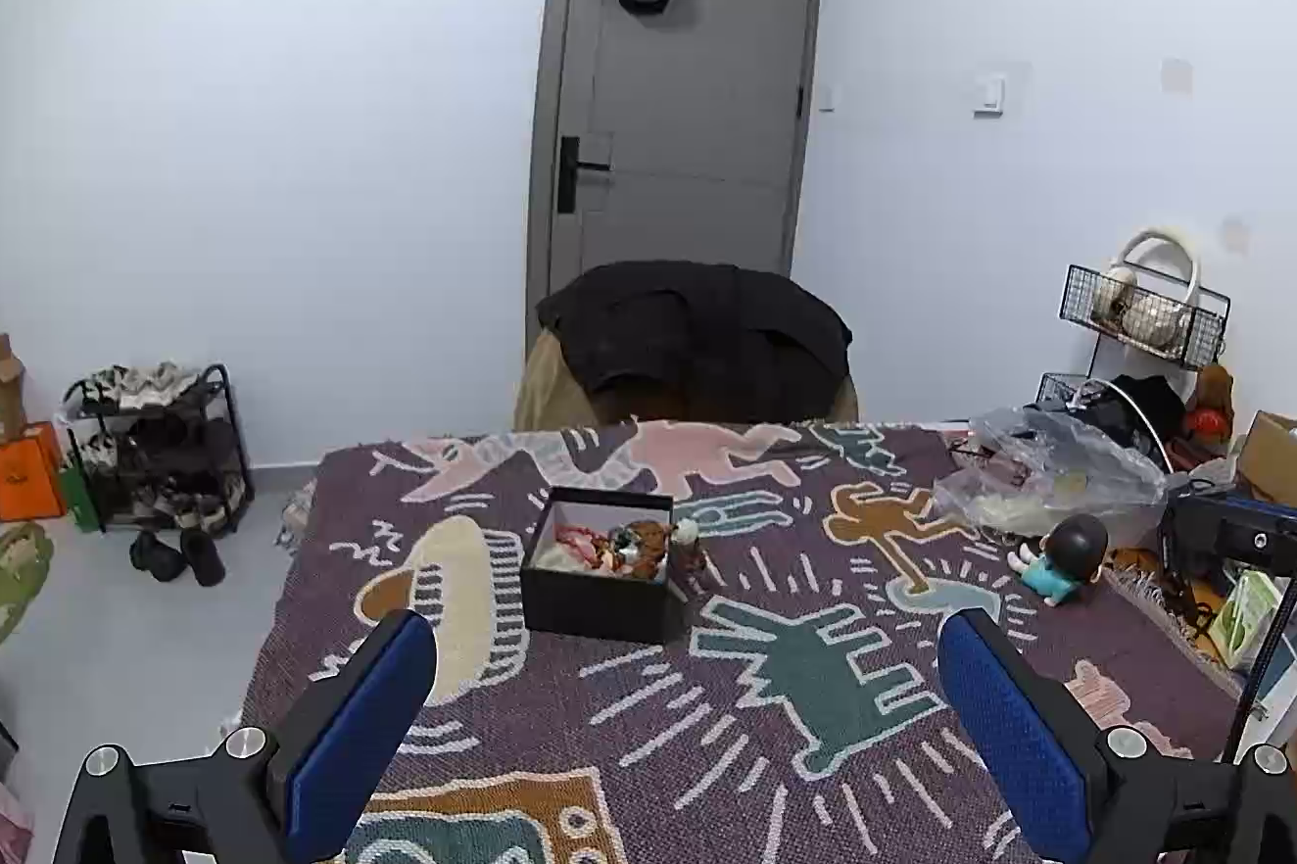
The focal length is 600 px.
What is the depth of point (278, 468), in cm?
173.7
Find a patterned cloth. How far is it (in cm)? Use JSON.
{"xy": [751, 823], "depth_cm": 29.3}
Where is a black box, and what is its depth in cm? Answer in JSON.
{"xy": [593, 605], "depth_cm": 41.2}
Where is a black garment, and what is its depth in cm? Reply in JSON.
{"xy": [745, 345], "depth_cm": 91.0}
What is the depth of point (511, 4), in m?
1.380
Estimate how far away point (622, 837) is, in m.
0.277
